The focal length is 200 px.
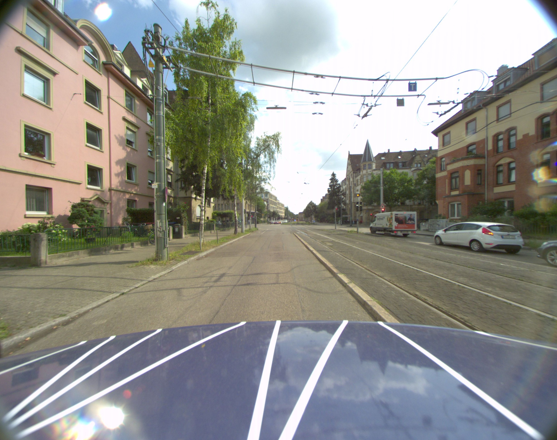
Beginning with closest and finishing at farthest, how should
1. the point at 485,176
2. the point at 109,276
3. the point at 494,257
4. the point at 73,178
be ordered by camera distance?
the point at 109,276 → the point at 494,257 → the point at 73,178 → the point at 485,176

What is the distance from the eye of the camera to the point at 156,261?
716cm

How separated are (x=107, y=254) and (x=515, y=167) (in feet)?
110

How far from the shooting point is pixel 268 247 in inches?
478

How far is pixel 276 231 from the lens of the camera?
27.2m

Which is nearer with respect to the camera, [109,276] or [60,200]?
[109,276]

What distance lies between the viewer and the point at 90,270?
638 cm

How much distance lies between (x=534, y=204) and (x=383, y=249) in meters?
17.9

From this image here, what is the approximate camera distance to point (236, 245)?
13657mm

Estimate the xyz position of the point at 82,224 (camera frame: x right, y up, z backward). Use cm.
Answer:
(-1195, -28, -1212)

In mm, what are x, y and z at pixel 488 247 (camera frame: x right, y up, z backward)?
(9480, -1227, -8896)

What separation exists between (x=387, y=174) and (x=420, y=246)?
3561 centimetres

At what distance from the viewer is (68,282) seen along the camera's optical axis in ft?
17.4

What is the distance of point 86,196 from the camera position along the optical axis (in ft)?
46.0

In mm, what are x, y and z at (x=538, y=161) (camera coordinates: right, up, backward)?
(23643, 5307, -18039)

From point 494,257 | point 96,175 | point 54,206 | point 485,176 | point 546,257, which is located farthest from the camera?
point 485,176

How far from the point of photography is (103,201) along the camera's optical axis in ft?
49.6

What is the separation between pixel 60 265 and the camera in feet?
22.5

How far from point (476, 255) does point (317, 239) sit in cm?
857

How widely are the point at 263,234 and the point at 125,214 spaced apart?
13441mm

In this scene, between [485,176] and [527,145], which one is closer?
[527,145]

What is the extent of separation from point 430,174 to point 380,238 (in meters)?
35.9

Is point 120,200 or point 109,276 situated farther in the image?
point 120,200
